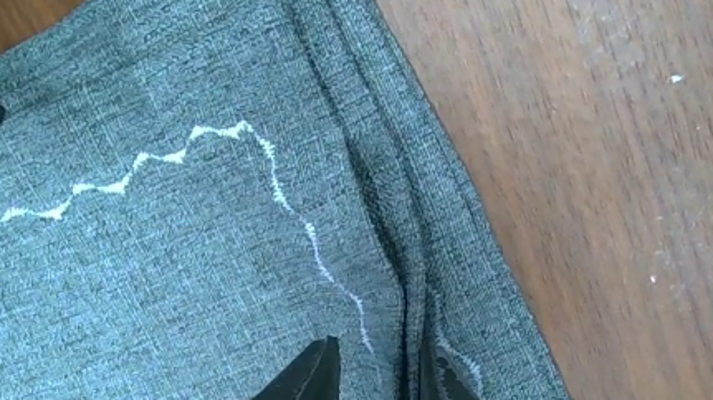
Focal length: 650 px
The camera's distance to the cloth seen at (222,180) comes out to 6.4 inches.
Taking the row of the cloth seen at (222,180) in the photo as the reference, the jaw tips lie below it.
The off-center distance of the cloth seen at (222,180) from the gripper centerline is 1.6 inches to the left.
